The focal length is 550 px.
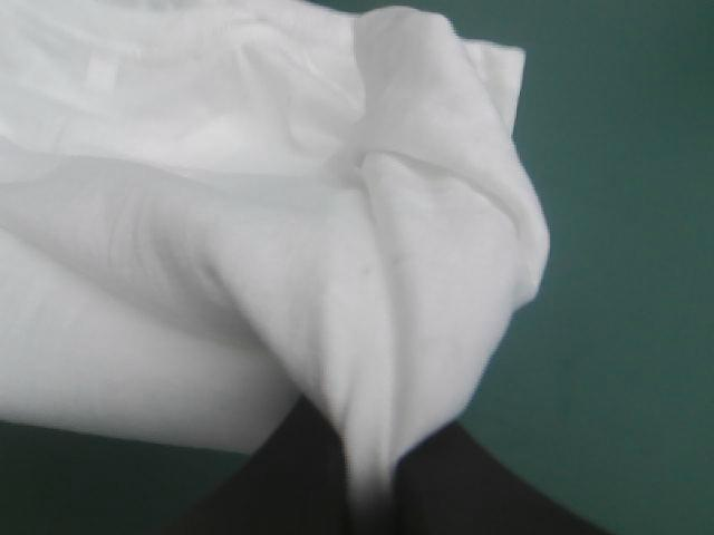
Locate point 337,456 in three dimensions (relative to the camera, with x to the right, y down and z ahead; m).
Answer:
(-0.003, 0.030, 0.078)

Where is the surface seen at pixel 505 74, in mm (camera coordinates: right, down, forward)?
(76, -85, 279)

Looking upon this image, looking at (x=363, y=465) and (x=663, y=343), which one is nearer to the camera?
(x=363, y=465)

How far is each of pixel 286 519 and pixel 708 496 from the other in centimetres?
27.6

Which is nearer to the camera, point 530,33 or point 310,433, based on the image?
point 310,433

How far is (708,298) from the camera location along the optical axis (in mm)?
268

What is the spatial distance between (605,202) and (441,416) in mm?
221

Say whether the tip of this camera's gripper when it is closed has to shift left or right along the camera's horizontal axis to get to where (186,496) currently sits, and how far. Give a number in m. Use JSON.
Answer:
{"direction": "left", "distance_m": 0.081}

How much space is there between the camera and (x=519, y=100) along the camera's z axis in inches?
11.05

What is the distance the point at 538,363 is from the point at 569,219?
0.239 feet

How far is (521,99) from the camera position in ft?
0.92

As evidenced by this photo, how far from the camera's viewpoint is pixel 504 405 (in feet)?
0.87

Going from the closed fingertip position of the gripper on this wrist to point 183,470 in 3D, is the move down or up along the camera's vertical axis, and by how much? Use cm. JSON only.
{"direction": "down", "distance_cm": 7.7}

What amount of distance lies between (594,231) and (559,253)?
0.067 feet

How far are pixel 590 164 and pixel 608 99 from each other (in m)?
0.03

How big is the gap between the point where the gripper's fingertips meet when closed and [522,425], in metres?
0.17

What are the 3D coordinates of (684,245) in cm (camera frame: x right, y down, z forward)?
(16.0, 0.2, 27.1)

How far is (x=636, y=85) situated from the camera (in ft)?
0.92

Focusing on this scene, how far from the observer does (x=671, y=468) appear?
0.853ft

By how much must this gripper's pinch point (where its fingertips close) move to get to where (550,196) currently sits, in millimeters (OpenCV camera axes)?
(95, -55, 153)

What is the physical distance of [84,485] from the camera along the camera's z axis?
0.866ft

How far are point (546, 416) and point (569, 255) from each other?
3.07 inches

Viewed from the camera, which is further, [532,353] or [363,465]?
[532,353]

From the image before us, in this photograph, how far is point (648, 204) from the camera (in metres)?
0.27

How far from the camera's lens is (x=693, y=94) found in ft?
0.91
